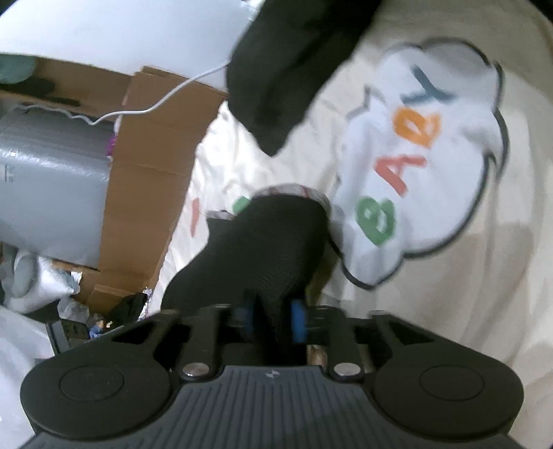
- depth at pixel (284,122): 25 centimeters
- the quilt at pixel (484,276) → pixel (390,257) length: 6 centimeters
- pixel (284,122) / pixel (131,175) distance: 49 centimeters
- deeper object, pixel (390,257) vs the quilt at pixel (484,276): pixel (390,257)
- foreground pick, pixel (219,72) vs pixel (440,221): pixel (440,221)
- pixel (369,195) distance from viewpoint: 17 centimeters
- nearer to lens (pixel (140,32) / pixel (131,175)): pixel (140,32)
